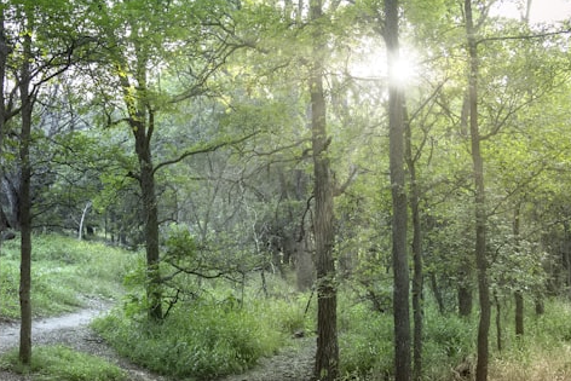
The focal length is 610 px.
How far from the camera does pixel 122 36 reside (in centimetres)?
849

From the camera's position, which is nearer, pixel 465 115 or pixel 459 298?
pixel 465 115

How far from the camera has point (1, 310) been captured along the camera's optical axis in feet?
51.5

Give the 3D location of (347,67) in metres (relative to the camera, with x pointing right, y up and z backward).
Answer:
(1.03, 2.09, -10.51)

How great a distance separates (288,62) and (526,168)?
4.47 metres

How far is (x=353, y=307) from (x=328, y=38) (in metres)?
8.84

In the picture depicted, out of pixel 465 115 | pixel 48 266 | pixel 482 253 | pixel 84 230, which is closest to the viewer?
pixel 482 253

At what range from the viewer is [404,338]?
818cm

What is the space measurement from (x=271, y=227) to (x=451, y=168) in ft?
41.1

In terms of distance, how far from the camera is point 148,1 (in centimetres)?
927

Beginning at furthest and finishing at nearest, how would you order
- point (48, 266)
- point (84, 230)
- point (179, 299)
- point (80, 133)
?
1. point (84, 230)
2. point (48, 266)
3. point (179, 299)
4. point (80, 133)

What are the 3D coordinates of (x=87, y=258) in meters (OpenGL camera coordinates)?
(-8.93, -3.04, -27.02)

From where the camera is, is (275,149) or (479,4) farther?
(275,149)

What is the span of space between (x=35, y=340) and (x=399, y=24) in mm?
9814

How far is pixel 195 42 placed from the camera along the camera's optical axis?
32.3 feet

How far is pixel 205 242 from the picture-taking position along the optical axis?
46.4 ft

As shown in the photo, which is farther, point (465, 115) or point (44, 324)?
point (44, 324)

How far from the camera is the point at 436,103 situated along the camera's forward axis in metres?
10.0

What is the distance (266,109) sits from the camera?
12.5 m

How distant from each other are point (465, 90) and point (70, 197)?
773 centimetres

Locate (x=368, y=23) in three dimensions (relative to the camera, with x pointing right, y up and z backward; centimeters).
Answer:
(124, 255, -949)

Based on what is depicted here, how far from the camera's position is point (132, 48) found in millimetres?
9050

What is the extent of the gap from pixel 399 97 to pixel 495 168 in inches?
156
